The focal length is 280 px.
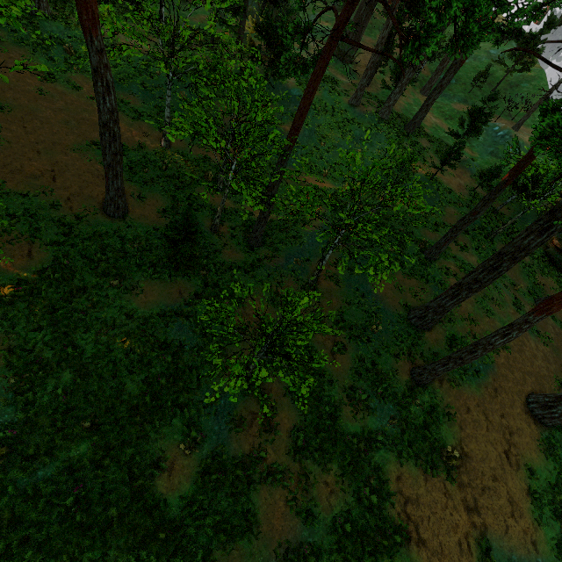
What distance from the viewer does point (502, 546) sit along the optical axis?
10617mm

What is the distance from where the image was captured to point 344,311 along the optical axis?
15211 millimetres

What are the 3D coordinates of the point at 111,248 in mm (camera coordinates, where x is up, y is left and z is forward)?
(1453, 7705, 12742)

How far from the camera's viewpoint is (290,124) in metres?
24.5

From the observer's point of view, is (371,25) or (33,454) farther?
(371,25)

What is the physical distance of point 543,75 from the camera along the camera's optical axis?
141 ft

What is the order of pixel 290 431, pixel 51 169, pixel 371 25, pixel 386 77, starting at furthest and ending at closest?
pixel 371 25
pixel 386 77
pixel 51 169
pixel 290 431

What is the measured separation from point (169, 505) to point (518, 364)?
18.0 m

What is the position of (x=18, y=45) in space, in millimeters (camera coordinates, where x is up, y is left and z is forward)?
(14815, 16525, 17656)

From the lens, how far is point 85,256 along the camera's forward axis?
12.1 m

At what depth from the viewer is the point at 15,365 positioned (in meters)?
9.09

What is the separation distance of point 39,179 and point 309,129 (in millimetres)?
20278

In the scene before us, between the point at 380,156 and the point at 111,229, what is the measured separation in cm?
2308

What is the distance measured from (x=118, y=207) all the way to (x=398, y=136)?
25.5 meters

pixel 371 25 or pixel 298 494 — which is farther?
pixel 371 25

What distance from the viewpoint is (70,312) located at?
10.6 m

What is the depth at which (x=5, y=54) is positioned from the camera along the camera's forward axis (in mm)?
16922

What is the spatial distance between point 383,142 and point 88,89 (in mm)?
23875

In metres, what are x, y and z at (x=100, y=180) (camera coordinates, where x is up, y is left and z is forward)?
(5.37, 9.63, 15.00)

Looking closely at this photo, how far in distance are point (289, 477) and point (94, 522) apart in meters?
5.75

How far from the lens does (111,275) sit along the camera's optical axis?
473 inches

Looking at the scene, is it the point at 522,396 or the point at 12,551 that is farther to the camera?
the point at 522,396

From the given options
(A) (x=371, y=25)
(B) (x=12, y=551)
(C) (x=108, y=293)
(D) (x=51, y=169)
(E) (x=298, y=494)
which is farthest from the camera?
(A) (x=371, y=25)
